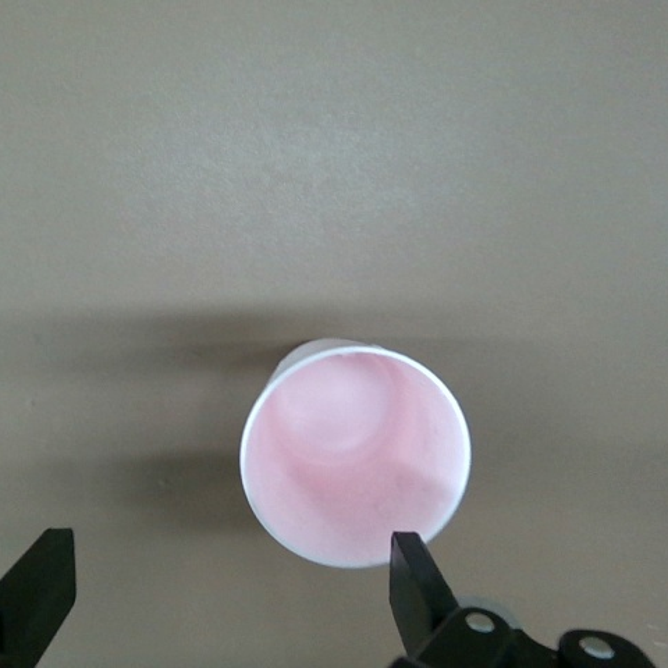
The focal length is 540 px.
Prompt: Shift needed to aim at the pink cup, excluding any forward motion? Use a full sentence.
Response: For a straight-on approach to the pink cup, shift the end effector 0.050 meters right and 0.004 meters up.

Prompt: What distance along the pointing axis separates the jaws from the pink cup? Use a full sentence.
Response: In the pointing direction, the distance still to close between the jaws and the pink cup is 0.082 meters.

